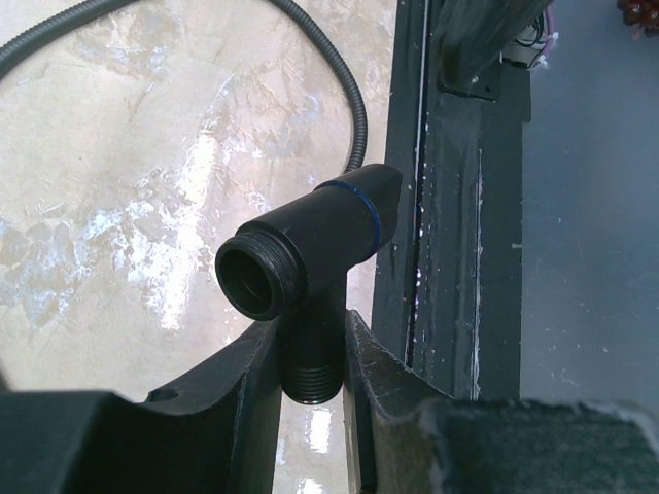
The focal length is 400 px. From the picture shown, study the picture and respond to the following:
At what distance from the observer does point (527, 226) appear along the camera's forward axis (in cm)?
41.5

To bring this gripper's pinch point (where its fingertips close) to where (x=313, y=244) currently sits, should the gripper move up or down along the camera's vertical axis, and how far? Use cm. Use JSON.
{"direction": "up", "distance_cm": 2.6}

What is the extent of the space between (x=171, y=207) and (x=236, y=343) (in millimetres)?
271

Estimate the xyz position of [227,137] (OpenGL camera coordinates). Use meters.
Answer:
(-0.100, 0.103, -0.367)

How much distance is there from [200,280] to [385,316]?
0.167 meters

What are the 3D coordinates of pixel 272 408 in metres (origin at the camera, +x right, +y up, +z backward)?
(-0.018, -0.043, -0.110)

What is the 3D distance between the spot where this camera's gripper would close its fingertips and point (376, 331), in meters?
0.228

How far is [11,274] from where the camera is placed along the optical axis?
30.6cm

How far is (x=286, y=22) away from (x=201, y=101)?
4.94 inches

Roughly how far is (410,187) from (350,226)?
0.313m

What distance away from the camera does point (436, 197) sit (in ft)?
1.319

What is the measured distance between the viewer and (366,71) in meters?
0.415

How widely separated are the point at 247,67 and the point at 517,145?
29.2cm

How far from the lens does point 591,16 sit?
0.496m

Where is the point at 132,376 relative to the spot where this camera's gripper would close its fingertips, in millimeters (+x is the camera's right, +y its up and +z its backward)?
(-151, -74, -164)

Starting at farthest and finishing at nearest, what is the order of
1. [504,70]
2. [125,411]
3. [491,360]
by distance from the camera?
[504,70] > [491,360] > [125,411]

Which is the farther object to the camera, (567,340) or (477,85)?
(477,85)

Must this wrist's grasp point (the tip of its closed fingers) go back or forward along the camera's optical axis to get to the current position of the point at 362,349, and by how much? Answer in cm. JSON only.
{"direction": "back", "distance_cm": 4.7}

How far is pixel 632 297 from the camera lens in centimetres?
42.8

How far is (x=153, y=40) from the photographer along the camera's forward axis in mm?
368

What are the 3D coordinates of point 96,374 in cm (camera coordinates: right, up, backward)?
(-18.5, -9.5, -30.6)

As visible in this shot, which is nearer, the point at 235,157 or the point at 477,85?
the point at 235,157

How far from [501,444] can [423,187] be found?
38.7cm

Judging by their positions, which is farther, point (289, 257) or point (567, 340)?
point (567, 340)

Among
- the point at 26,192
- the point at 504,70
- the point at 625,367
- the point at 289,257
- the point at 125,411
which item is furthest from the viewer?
the point at 504,70

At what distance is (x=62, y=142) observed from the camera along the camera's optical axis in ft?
1.090

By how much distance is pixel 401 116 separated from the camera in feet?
1.361
